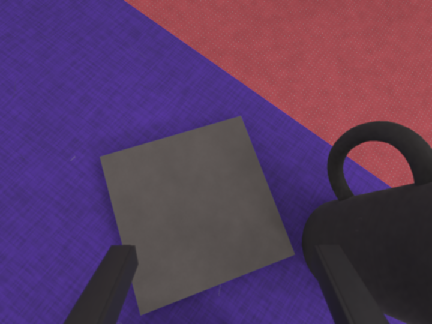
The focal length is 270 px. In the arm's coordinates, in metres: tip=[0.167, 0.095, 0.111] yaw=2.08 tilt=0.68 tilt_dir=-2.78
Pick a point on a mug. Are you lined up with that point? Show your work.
Mug: pixel (382, 224)
Where the gripper would land, going straight down: (210, 244)
Offset right in the picture ≈ 0.069 m
Offset up in the picture ≈ 0.011 m
Picture right, in the arm's axes = (cos(yaw), sin(yaw)) = (cos(2.08), sin(2.08)) = (-0.487, 0.873)
Picture up, in the arm's axes = (-sin(yaw), cos(yaw)) = (-0.873, -0.487)
Move = offset right · picture right + offset up · picture up = 0.069 · (-0.487, 0.873) + 0.011 · (-0.873, -0.487) = (-0.043, 0.055) m
New position = tip + move = (0.167, 0.095) + (-0.043, 0.055) = (0.124, 0.150) m
Length of the move = √((-0.043)² + 0.055²) = 0.070 m
Lined up (within 0.02 m)? 0.070 ≥ 0.02, so no
